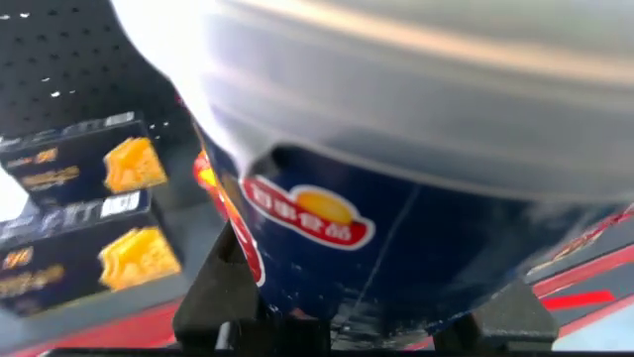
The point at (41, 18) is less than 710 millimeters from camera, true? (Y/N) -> Y
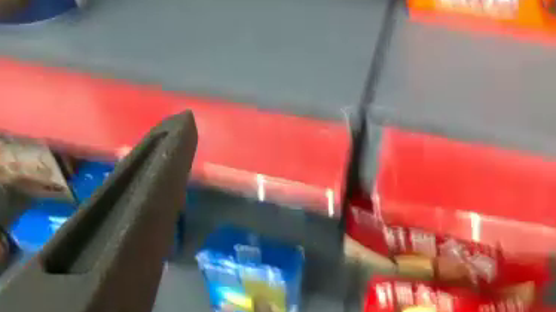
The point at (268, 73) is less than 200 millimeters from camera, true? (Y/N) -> N
